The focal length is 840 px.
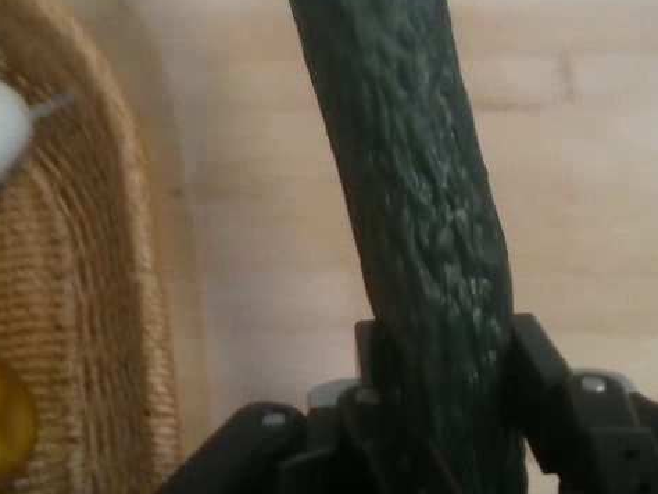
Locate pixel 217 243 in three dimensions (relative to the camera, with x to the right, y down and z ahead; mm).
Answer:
(-45, -1, 337)

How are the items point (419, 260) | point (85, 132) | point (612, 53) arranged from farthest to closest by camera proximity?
point (612, 53), point (85, 132), point (419, 260)

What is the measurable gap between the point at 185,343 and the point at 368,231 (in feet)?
0.588

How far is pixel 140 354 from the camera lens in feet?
0.830

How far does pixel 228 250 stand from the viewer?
0.336 metres

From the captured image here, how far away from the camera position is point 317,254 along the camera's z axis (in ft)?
1.100

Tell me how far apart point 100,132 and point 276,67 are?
0.308 feet

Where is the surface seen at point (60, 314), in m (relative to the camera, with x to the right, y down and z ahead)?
(-0.104, 0.026, 0.323)

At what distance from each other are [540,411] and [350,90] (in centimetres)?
6.7

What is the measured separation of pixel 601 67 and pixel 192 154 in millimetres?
177

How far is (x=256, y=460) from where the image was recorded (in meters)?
0.122

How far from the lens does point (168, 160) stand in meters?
0.346

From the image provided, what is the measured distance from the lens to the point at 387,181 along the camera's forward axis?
0.159 meters

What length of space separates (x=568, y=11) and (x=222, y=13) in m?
0.150

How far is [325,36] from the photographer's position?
15.8 centimetres

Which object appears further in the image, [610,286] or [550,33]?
[550,33]

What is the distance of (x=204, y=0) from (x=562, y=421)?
0.931 ft

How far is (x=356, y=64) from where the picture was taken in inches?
6.16

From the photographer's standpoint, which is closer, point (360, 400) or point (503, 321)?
point (360, 400)

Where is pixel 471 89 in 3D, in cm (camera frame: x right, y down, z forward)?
(6.0, -6.7, 35.8)

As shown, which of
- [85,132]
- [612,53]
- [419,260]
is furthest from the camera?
[612,53]

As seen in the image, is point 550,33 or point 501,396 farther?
point 550,33

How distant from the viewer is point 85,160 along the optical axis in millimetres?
331
